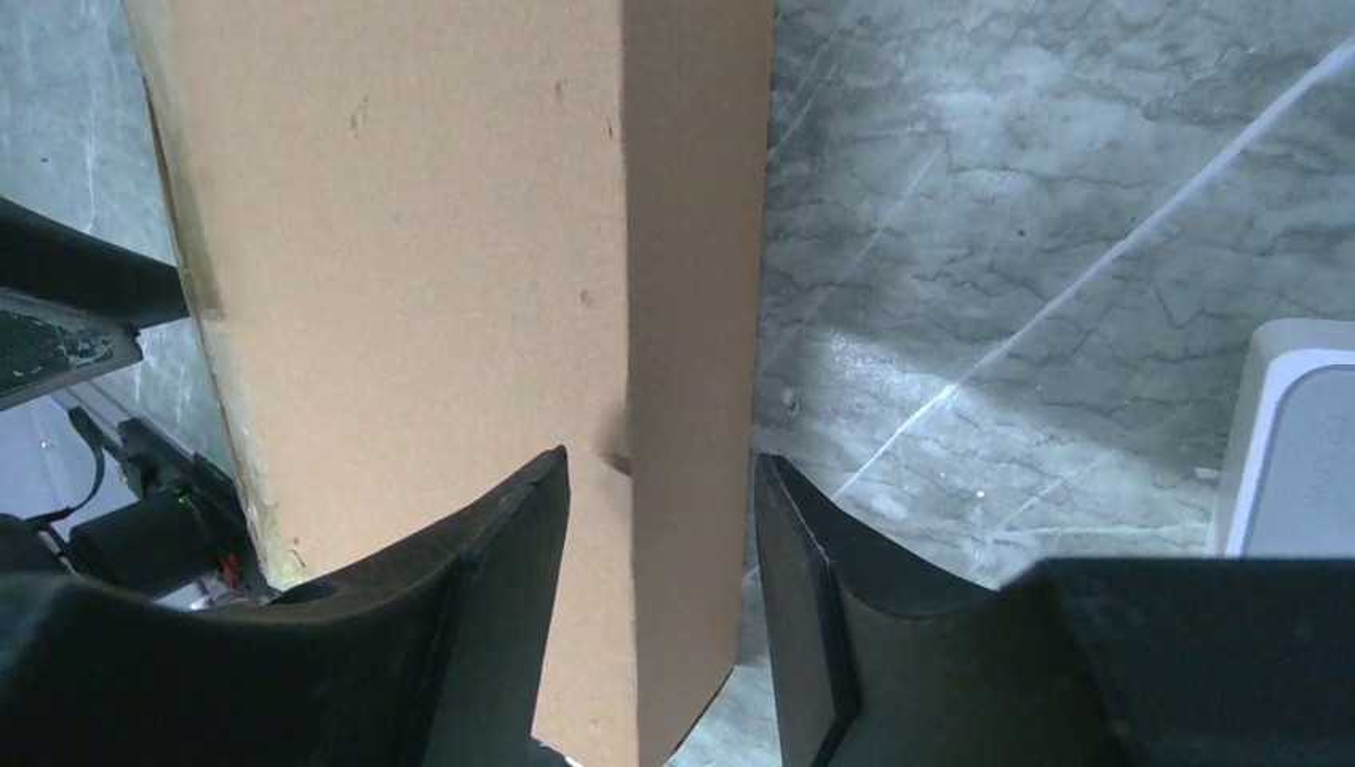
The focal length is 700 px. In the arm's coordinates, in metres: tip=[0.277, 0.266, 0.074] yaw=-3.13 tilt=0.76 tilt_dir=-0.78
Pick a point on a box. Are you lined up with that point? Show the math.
Box: at (464, 171)
Where the gripper would land if it went straight down: (791, 382)
Gap right in the image ≈ -0.053 m
Gap up in the image ≈ 0.060 m
Image right, in the arm's axes = (cos(yaw), sin(yaw)) = (cos(-3.13), sin(-3.13)) = (-1.000, -0.012)
Image up, in the arm's axes = (-sin(yaw), cos(yaw)) = (0.012, -1.000)
Move = gap right · image right + gap up · image up = -0.053 · (-1.000, -0.012) + 0.060 · (0.012, -1.000) = (0.054, -0.059) m
Target = tip + move = (0.277, 0.266) + (0.054, -0.059) = (0.331, 0.207) m
Distance to move = √(0.054² + (-0.059)²) = 0.080 m
Lined up (within 0.02 m)? 0.080 ≥ 0.02, so no
